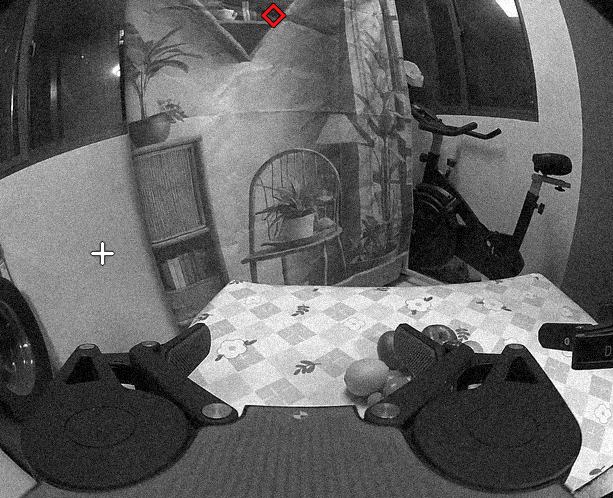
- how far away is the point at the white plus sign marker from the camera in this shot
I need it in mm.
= 934
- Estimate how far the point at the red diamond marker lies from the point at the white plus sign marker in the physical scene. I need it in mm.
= 1102
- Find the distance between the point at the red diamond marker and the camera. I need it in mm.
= 743
